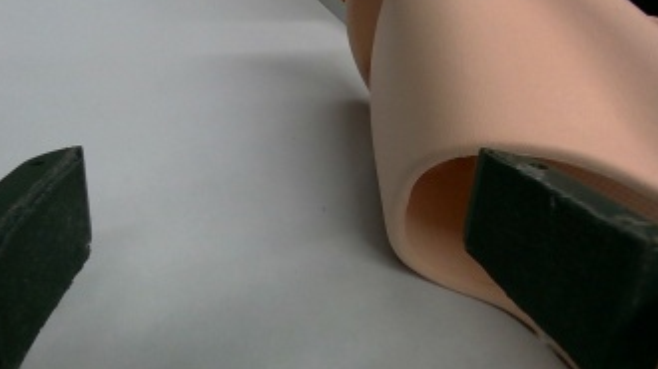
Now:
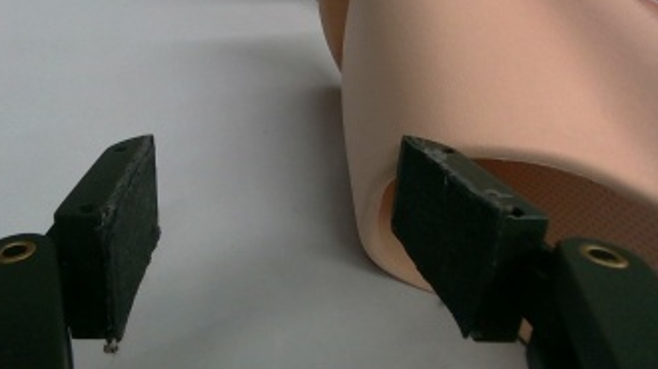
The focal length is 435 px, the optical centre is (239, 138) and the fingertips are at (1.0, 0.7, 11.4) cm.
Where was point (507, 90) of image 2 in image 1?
[525, 98]
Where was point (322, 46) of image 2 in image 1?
[346, 62]
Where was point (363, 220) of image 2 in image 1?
[391, 218]
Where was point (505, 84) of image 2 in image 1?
[523, 92]
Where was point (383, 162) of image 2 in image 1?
[411, 160]
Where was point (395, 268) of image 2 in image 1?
[424, 267]
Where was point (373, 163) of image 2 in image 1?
[401, 164]
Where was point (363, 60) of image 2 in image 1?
[391, 71]
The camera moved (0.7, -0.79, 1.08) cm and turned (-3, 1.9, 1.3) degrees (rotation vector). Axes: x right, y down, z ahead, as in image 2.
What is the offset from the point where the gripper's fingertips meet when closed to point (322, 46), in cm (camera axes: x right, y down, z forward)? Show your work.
In image 1: (346, 62)
Lens distortion: small
Without the rotation = (346, 62) rotated by (3, -1.9, -1.3) degrees = (330, 37)
Disparity in y = 37 − 46 = -9 px, too small to triangulate
Estimated depth ≈ 26.2 cm
Right of the camera = (x − centre x) × depth / focal length = (322 − 239) × 26.2 / 435 = 5.0 cm
Down from the camera = (y − centre y) × depth / focal length = (46 − 138) × 26.2 / 435 = -5.5 cm
From the fingertips = (right, down, depth) − fingertips = (5.0, -5.5, 26.2) − (1.0, 0.7, 11.4) = (4.0, -6.2, 14.8) cm
Is that point where the fingertips would close? no
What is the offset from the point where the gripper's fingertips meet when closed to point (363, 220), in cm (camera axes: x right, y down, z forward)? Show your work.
In image 1: (391, 218)
Lens distortion: small
Without the rotation = (391, 218) rotated by (3, -1.9, -1.3) degrees = (375, 191)
Disparity in y = 191 − 220 = -29 px
Pixels from centre = 191 − 138 = 53 px
Depth = (focal length × move down − pixels from centre × move ahead) / disparity = (435 × (-0.79) − 53 × 1.08) / (-29) = (-343.65 − 57.24) / (-29) = -400.89 / (-29) = 13.8 cm
Right of the camera = (x − centre x) × depth / focal length = (363 − 239) × 13.8 / 435 = 3.9 cm
Down from the camera = (y − centre y) × depth / focal length = (220 − 138) × 13.8 / 435 = 2.6 cm
From the fingertips = (right, down, depth) − fingertips = (3.9, 2.6, 13.8) − (1.0, 0.7, 11.4) = (2.9, 1.9, 2.4) cm
Is that point where the fingertips would close? no
